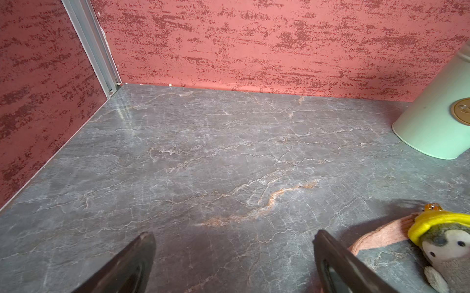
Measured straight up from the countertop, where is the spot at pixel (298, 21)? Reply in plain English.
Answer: Its height is 137 mm.
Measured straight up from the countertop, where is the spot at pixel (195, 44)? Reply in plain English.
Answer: It's 78 mm up.
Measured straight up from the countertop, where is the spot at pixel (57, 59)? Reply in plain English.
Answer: Its height is 67 mm.
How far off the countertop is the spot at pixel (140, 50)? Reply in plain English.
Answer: Its height is 58 mm.
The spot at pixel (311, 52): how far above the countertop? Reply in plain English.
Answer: It's 84 mm up.
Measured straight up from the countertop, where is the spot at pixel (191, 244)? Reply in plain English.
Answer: Its height is 0 mm.
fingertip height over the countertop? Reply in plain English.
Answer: I'd estimate 91 mm.
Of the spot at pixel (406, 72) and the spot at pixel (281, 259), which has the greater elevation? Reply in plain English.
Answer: The spot at pixel (406, 72) is higher.
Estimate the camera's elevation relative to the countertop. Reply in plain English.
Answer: It's 193 mm up.
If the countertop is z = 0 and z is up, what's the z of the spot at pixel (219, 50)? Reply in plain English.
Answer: Its height is 71 mm.
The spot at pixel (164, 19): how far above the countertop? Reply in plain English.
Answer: Its height is 119 mm.
